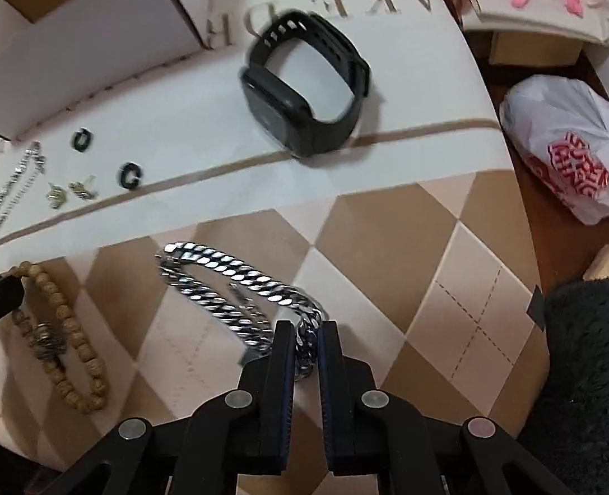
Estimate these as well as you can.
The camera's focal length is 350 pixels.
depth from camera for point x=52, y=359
0.147m or so.

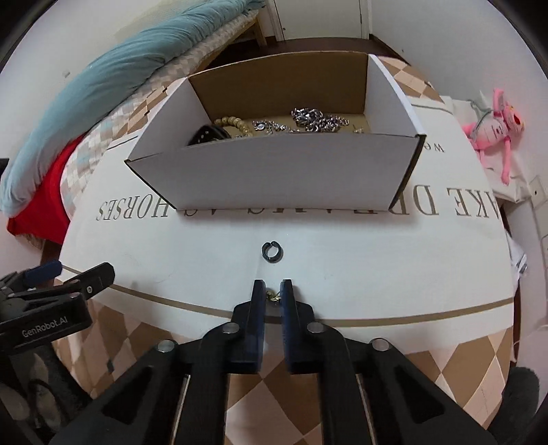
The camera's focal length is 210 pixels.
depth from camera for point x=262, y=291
0.113m or so.

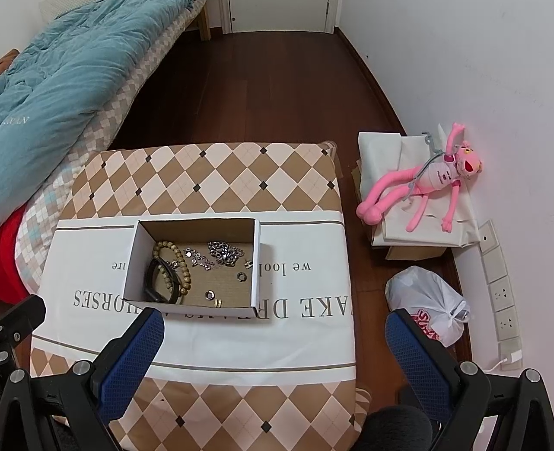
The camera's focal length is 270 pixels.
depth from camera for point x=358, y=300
0.812m or so.

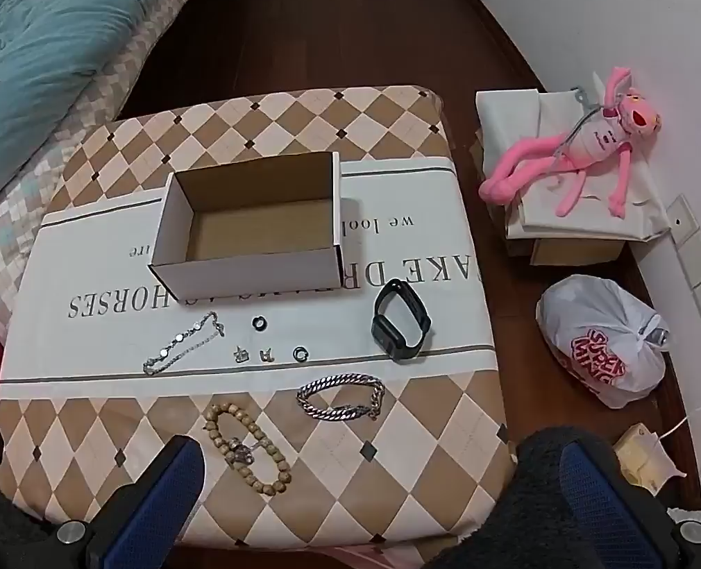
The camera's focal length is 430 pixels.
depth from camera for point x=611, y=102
0.720m or so.

